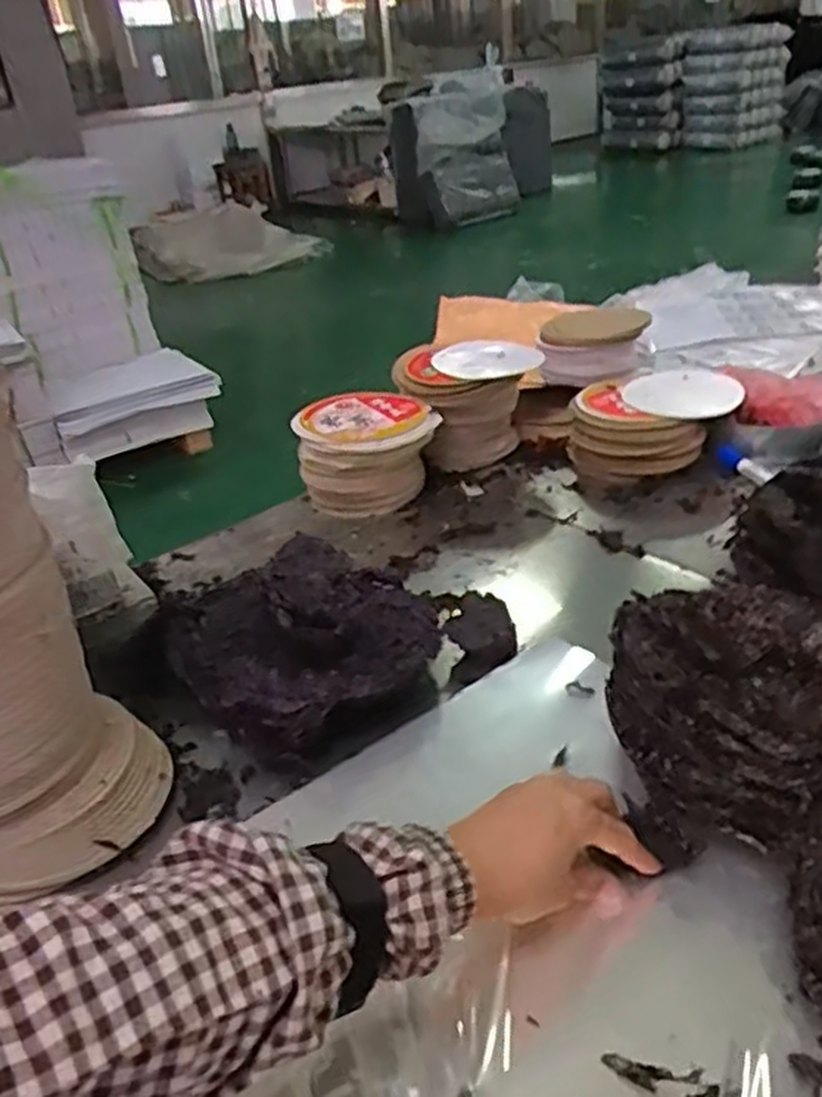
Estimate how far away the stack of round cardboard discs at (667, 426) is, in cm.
102.2
